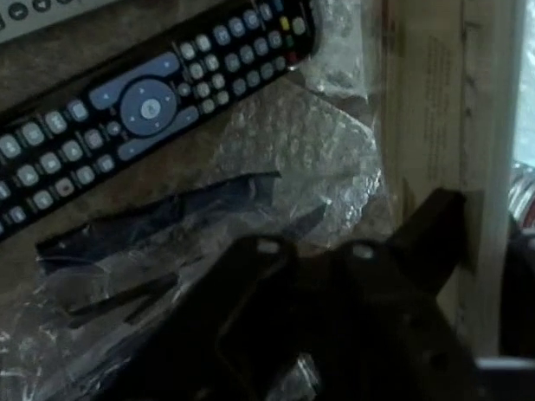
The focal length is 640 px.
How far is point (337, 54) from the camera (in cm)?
35.3
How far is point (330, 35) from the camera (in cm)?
34.7
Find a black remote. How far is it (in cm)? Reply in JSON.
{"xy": [6, 171], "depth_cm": 24.4}
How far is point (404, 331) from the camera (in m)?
0.09
